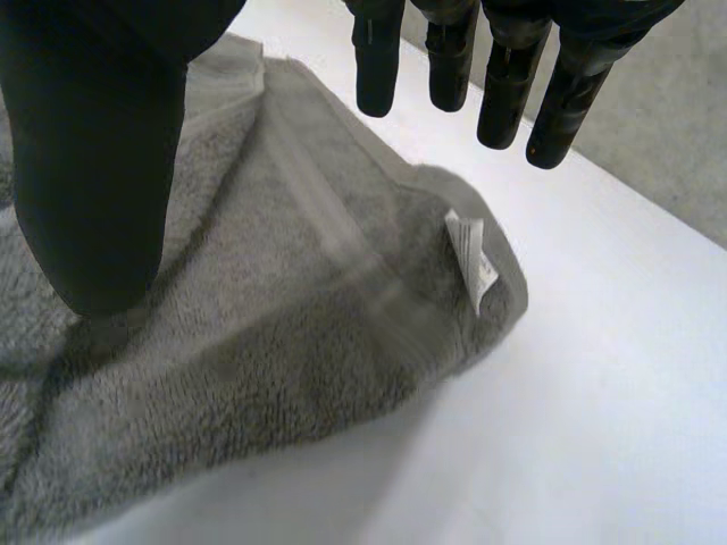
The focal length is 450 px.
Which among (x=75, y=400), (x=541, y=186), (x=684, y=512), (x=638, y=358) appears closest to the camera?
(x=75, y=400)

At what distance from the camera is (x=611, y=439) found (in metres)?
0.250

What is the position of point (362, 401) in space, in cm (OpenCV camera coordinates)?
(0.2, 6.0, 20.2)

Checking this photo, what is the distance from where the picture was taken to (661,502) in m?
0.233

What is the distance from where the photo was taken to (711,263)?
0.502 meters

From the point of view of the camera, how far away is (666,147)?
21.67 inches

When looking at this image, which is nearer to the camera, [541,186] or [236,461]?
[236,461]

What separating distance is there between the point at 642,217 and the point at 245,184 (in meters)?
0.473

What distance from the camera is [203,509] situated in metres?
0.156

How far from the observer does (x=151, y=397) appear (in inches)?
6.65

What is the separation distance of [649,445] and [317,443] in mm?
202

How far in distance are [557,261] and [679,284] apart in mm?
163

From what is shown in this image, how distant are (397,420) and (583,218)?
1.119 ft

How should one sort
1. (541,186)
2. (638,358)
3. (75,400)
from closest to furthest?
1. (75,400)
2. (638,358)
3. (541,186)

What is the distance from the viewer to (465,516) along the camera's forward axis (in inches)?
7.44

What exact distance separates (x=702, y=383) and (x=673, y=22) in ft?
1.363

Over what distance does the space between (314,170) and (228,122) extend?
0.064m

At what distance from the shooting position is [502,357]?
26.3cm

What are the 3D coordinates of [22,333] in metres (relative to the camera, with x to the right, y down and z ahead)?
(-0.126, 0.024, 0.166)

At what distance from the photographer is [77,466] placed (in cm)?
14.8

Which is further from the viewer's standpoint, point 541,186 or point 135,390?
point 541,186

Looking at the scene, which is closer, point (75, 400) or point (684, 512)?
point (75, 400)

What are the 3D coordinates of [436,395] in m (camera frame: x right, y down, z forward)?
(0.039, 0.064, 0.227)
